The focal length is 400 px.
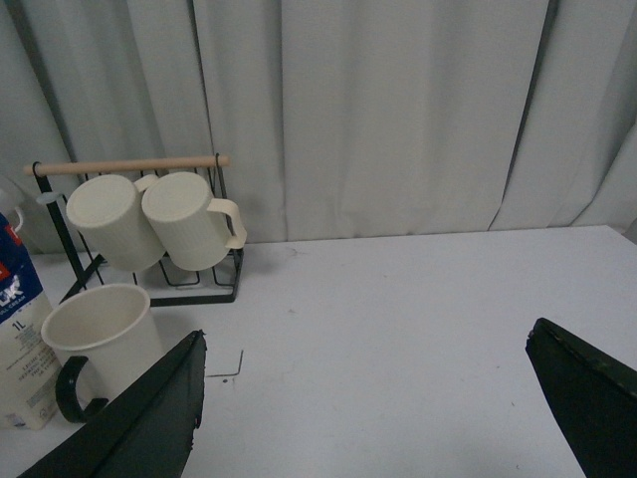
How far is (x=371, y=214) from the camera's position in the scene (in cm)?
62.7

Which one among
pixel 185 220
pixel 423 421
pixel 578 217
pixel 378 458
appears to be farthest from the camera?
pixel 578 217

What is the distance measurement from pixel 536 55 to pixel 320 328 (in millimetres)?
436

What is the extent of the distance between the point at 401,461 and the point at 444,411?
0.224ft

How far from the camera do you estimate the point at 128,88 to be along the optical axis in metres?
0.49

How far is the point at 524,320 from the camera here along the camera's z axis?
0.48 metres

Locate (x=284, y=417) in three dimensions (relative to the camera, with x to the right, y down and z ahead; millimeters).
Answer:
(-33, 164, 373)

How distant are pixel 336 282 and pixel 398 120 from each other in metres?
0.24

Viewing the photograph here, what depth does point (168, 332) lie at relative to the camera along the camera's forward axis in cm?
47.6

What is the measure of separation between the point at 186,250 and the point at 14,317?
170 mm

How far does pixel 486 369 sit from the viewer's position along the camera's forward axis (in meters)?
0.42

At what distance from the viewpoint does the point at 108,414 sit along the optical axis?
7.1cm

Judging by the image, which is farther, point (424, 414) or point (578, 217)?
point (578, 217)

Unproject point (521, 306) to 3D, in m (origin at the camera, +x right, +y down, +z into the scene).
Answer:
(0.260, 0.080, 0.506)

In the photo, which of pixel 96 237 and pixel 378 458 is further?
pixel 96 237

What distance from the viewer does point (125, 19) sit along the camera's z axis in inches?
17.68

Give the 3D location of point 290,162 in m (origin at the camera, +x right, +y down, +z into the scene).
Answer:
(-0.040, -0.113, 0.556)

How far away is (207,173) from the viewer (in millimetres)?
500

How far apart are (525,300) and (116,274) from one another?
0.56m

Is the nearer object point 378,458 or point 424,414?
point 378,458

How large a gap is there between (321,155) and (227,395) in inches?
13.05

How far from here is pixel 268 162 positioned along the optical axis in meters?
0.55

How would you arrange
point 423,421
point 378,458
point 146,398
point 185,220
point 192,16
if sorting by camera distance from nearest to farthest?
point 146,398 < point 378,458 < point 423,421 < point 185,220 < point 192,16
